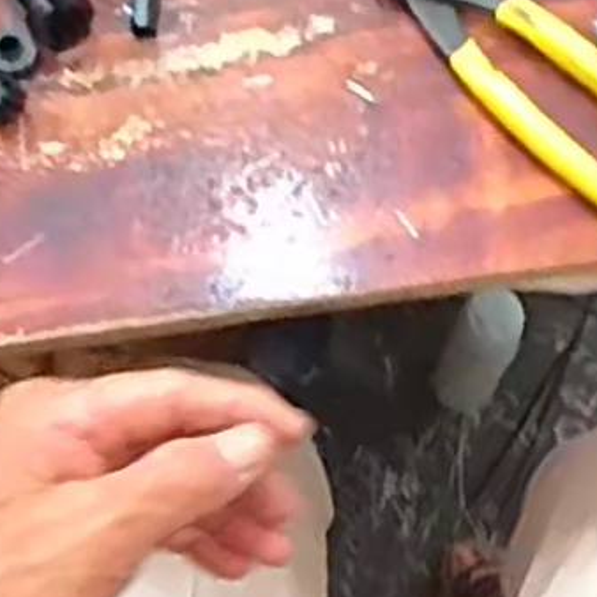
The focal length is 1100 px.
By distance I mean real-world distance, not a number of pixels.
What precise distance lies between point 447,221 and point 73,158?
14.3 centimetres

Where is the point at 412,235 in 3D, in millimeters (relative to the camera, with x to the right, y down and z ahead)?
(43, -23, 415)

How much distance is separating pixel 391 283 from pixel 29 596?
175 millimetres

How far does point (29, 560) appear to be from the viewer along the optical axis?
0.30m

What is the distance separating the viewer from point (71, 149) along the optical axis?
425 millimetres

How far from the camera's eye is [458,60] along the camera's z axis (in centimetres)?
43.2

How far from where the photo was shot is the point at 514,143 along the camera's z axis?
42.3 centimetres

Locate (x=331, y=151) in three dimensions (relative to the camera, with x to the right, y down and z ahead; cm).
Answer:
(1.3, -5.6, 42.4)

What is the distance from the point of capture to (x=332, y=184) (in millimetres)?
422

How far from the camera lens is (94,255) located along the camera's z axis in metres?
0.41

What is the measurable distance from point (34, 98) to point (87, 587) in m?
0.20

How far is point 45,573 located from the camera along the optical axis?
0.994ft

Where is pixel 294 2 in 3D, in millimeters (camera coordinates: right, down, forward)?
(-1, -118, 448)

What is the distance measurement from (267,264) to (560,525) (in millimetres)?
239

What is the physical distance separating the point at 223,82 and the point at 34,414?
16.6cm

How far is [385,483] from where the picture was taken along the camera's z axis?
1.10 meters

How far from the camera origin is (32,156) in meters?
0.43

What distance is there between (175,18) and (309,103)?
65 millimetres
